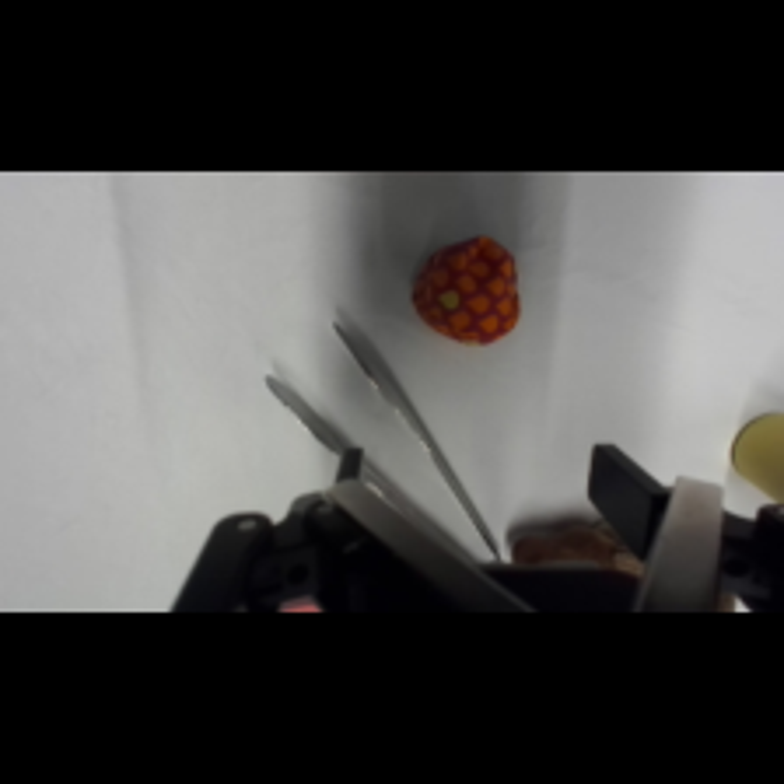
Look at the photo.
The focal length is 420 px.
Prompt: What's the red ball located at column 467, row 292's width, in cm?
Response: ~6.1 cm.

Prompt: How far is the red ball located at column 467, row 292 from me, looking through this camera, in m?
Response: ~0.246 m.

